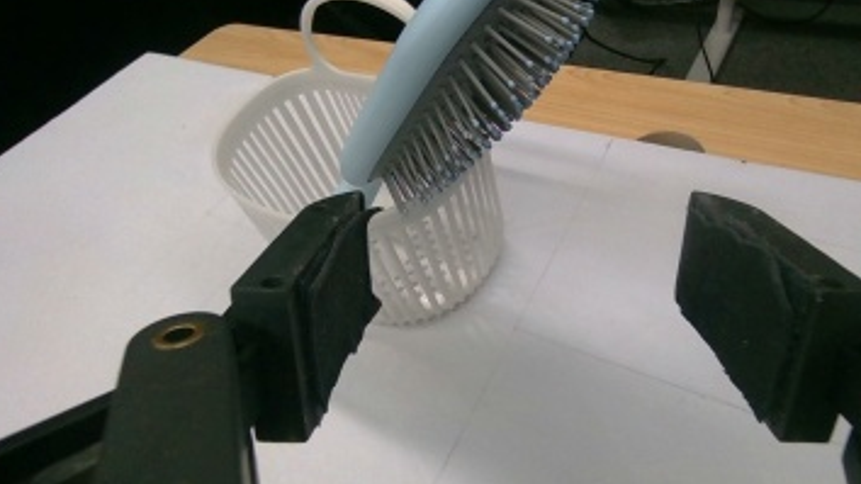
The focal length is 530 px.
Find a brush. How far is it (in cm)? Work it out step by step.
Position in the image: (490, 40)
Edges: (406, 27), (522, 115)
Size in the image = √((522 - 406)² + (115 - 27)²) = 146 px
Physical size ≈ 4.2 cm
Depth = focal length × physical size / size in the image = 530 × 4.2 / 146 = 15.2 cm
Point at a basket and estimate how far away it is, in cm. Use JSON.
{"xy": [436, 244], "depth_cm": 23.6}
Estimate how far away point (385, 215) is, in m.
0.205
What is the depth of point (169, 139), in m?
0.445
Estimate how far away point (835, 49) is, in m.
1.410
